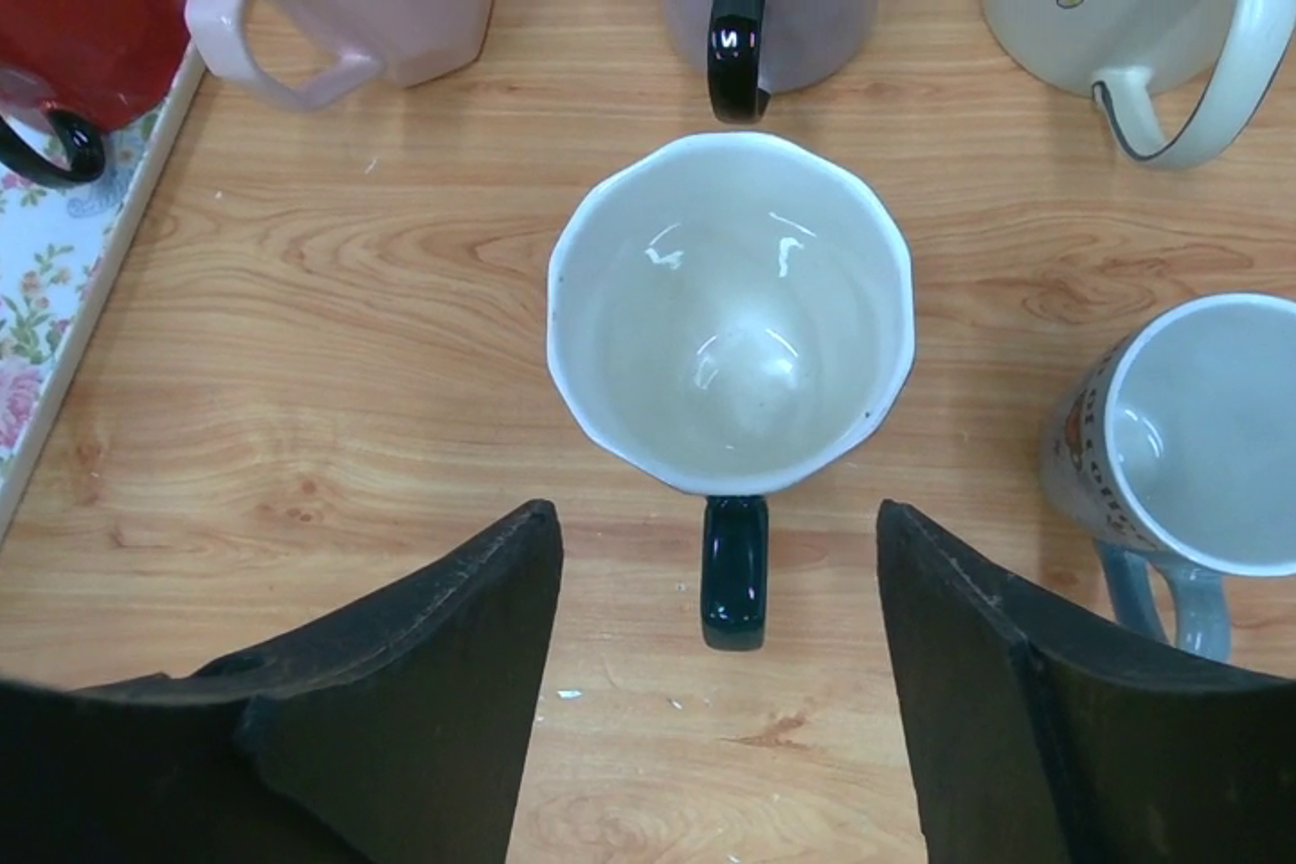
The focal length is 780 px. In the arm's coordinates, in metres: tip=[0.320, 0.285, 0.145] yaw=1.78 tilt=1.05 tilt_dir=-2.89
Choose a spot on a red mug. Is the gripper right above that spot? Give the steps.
Red mug: pixel (72, 62)
Going straight down, the gripper lands at: (704, 527)
Error right in the picture ≈ -0.240 m
Error up in the picture ≈ 0.174 m
Picture right, in the arm's axes = (cos(yaw), sin(yaw)) = (cos(1.78), sin(1.78)) = (-0.208, 0.978)
Picture up, in the arm's axes = (-sin(yaw), cos(yaw)) = (-0.978, -0.208)
Move = error right · picture right + error up · picture up = -0.240 · (-0.208, 0.978) + 0.174 · (-0.978, -0.208) = (-0.120, -0.271) m
Target = tip + move = (0.320, 0.285) + (-0.120, -0.271) = (0.200, 0.014) m
Distance to move = √((-0.120)² + (-0.271)²) = 0.296 m
Lined up (within 0.02 m)? 0.296 ≥ 0.02, so no
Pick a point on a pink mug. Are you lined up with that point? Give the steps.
Pink mug: pixel (395, 40)
Going straight down, the gripper lands at: (704, 527)
Error right in the picture ≈ -0.115 m
Error up in the picture ≈ 0.174 m
Picture right, in the arm's axes = (cos(yaw), sin(yaw)) = (cos(1.78), sin(1.78)) = (-0.208, 0.978)
Picture up, in the arm's axes = (-sin(yaw), cos(yaw)) = (-0.978, -0.208)
Move = error right · picture right + error up · picture up = -0.115 · (-0.208, 0.978) + 0.174 · (-0.978, -0.208) = (-0.146, -0.149) m
Target = tip + move = (0.320, 0.285) + (-0.146, -0.149) = (0.174, 0.136) m
Distance to move = √((-0.146)² + (-0.149)²) = 0.209 m
Lined up (within 0.02 m)? 0.209 ≥ 0.02, so no
